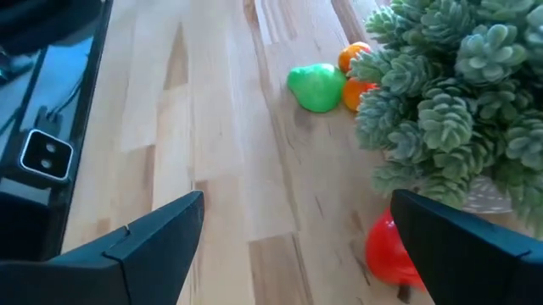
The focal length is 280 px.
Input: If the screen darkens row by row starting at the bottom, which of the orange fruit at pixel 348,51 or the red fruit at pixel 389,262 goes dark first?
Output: the red fruit
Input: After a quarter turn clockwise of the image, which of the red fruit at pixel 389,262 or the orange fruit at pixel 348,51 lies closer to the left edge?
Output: the red fruit
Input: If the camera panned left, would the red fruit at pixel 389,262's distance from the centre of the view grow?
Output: yes
